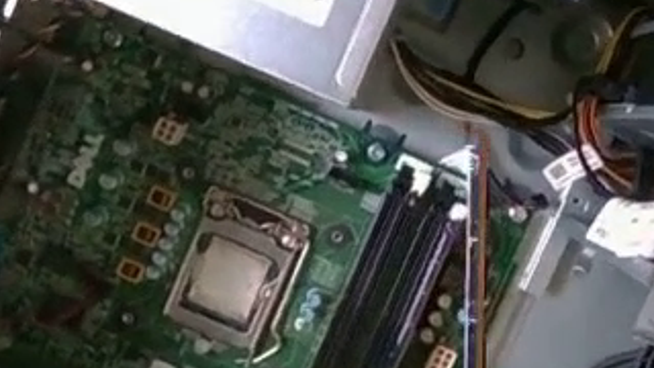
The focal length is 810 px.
**Question:** Please tell me the depth of the processor socket at (229, 293) as seen from the camera.
**Answer:** Approximately 37.6 cm.

**Question:** What would you say the width of the processor socket at (229, 293) is?
**Answer:** Close to 5.0 cm.

